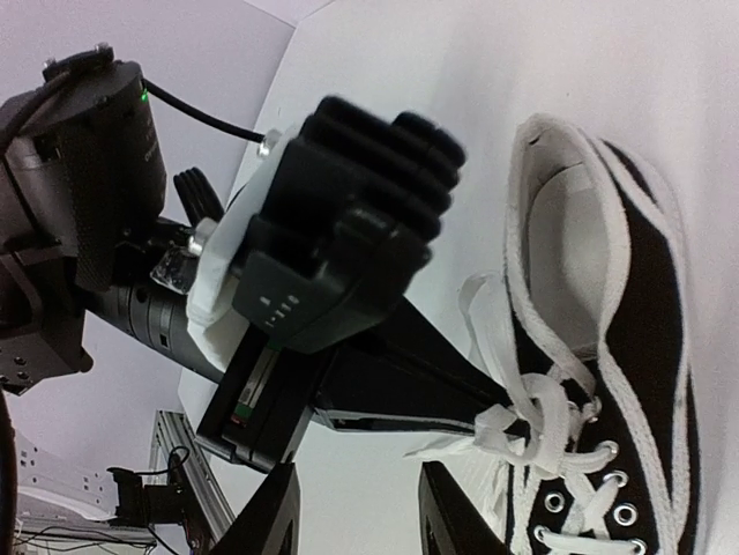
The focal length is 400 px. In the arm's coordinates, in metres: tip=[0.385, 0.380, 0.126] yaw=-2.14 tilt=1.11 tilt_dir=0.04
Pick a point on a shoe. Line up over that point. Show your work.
Shoe: at (579, 330)
Where the gripper would land: (553, 439)
Error right in the picture ≈ 0.027 m
Error up in the picture ≈ 0.048 m
Picture right, in the arm's axes = (cos(yaw), sin(yaw)) = (cos(-2.14), sin(-2.14)) = (-0.539, -0.842)
Picture up, in the arm's axes = (-sin(yaw), cos(yaw)) = (0.842, -0.539)
Move = error right × picture right + error up × picture up = 0.027 × (-0.539, -0.842) + 0.048 × (0.842, -0.539) = (0.026, -0.049) m
New position = tip + move = (0.385, 0.380) + (0.026, -0.049) = (0.411, 0.331) m
Distance to move = √(0.026² + (-0.049)²) = 0.055 m
Lined up already (within 0.02 m)? 0.055 ≥ 0.02, so no
